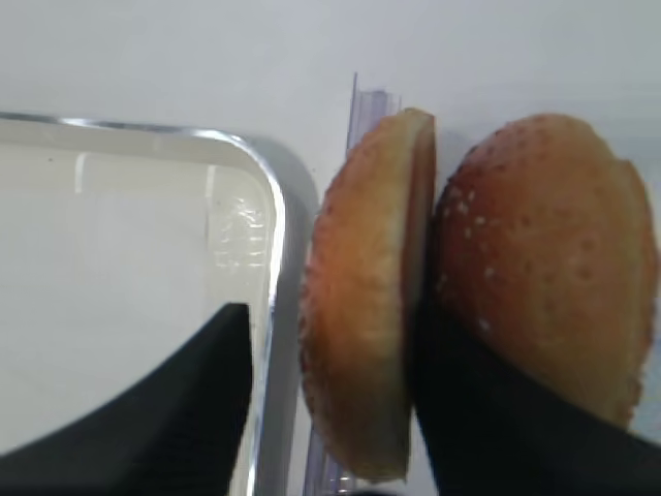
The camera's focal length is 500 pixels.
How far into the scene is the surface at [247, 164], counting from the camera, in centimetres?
Looks like 19.0 centimetres.
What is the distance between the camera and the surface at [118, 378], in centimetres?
Close to 20.6 centimetres.
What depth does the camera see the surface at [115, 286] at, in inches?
About 8.1 inches from the camera.
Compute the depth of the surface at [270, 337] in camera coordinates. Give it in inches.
That's 7.0 inches.
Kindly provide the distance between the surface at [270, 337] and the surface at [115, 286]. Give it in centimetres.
About 7.3 centimetres.
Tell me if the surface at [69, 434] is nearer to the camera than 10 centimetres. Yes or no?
Yes
